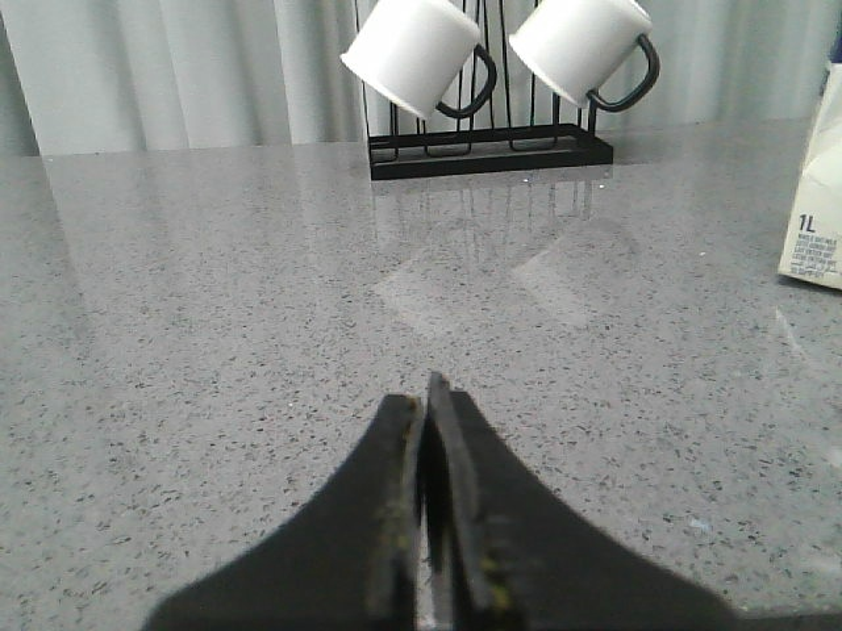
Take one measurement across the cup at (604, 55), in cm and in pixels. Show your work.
True size ≈ 11.1 cm
Endpoints: (519, 55), (657, 55)
Size in the image = 657 − 519 = 138 px
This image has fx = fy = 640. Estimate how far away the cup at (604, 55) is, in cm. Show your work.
Distance = focal length × true size / size in the image = 640 × 11.1 / 138 = 51.5 cm
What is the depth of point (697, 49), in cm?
73.0
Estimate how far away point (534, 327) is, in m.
0.32
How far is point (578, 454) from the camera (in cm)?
23.2
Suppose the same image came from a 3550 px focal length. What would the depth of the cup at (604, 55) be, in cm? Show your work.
Distance = focal length × true size / size in the image = 3550 × 11.1 / 138 = 285.5 cm
